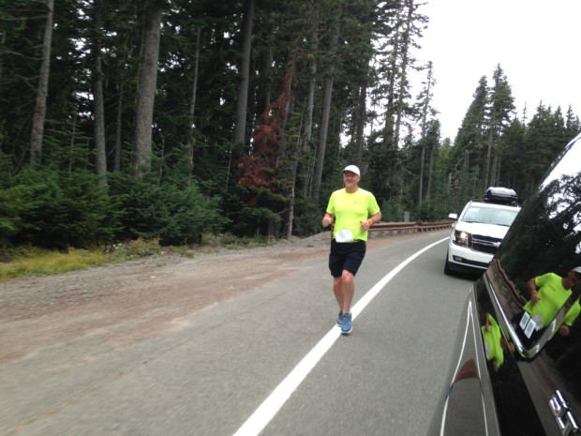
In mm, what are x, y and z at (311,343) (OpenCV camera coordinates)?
(253, 1509, 5043)

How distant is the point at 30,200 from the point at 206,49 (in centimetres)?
1942

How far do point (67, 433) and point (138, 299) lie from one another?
153 inches

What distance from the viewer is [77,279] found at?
7.92 metres

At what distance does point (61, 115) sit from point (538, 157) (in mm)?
70312

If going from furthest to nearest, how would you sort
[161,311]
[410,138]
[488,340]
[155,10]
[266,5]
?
1. [410,138]
2. [266,5]
3. [155,10]
4. [161,311]
5. [488,340]

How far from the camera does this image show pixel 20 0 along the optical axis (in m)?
14.1

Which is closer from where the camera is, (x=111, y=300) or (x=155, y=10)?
(x=111, y=300)

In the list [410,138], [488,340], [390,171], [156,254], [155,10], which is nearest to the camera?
[488,340]

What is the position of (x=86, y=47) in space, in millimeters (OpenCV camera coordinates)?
(-9698, -8115, 19969)

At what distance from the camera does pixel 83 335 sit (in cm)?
493

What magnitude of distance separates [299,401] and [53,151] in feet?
46.8

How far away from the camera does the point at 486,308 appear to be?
2225mm

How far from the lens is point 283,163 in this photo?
20.5 metres

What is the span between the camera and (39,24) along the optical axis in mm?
16812

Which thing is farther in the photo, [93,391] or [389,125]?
[389,125]

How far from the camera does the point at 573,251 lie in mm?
1443

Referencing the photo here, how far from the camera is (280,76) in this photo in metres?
25.1

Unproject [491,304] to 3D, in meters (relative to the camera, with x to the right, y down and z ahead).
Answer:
(1.04, 0.45, 2.18)

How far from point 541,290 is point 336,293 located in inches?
163

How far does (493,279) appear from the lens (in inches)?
96.7

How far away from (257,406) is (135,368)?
53.5 inches

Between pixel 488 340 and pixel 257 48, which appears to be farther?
pixel 257 48
